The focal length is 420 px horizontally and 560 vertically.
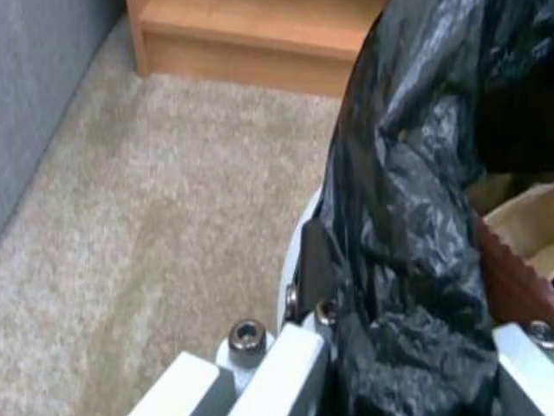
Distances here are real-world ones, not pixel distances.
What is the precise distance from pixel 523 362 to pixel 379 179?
0.04m

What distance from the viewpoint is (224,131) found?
582 millimetres

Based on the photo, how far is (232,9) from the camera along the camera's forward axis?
0.63 m

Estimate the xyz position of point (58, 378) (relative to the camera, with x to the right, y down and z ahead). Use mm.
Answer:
(-188, 111, 389)

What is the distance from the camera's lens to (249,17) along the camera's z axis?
0.62m

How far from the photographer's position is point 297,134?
1.913 feet

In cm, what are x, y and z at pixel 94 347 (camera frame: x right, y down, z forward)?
(-16.4, 9.5, 40.6)

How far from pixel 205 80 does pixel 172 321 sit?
31.6cm

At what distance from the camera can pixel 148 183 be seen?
52.4 cm

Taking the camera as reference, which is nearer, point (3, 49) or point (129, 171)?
point (3, 49)

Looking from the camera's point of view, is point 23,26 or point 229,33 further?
point 229,33

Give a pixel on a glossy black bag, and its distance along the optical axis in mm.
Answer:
(419,185), 88 mm

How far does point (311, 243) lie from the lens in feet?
0.36

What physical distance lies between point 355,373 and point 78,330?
0.39m

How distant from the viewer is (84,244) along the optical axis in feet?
1.54

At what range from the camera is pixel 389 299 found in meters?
0.09

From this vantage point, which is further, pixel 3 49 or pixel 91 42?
pixel 91 42

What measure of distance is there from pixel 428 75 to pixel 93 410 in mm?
368

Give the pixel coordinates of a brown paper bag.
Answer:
(550, 215)
